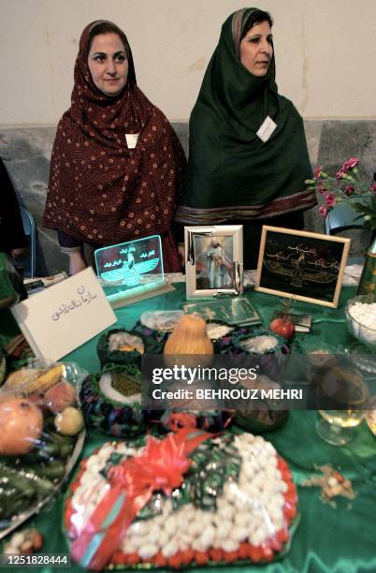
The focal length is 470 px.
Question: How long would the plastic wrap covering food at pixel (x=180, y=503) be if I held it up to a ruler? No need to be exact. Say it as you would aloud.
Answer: Thirty-nine centimetres.

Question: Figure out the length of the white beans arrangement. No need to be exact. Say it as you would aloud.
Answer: Thirty-five centimetres.

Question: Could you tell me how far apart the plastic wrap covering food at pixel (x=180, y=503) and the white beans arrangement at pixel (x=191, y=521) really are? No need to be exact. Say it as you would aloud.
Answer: Three centimetres.

